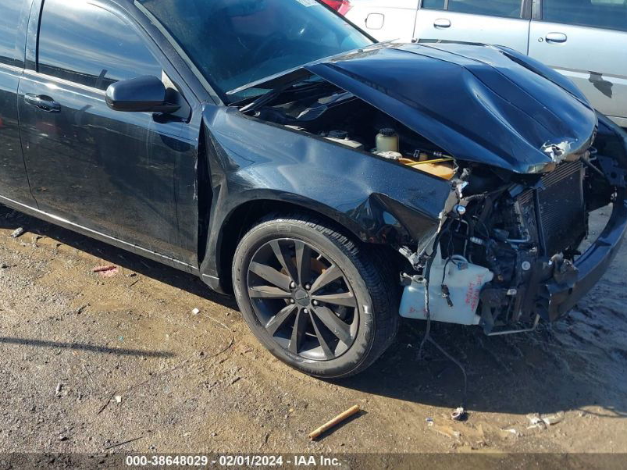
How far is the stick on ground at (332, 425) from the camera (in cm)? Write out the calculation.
Opposite edges: (309, 439), (360, 406)
Physical span ≈ 25.7 cm
Span in the image = √((360 - 309)² + (439 - 406)²) = 61 px
Focal length ≈ 670 px
Depth = focal length × physical span / span in the image = 670 × 25.7 / 61 = 282.3 cm
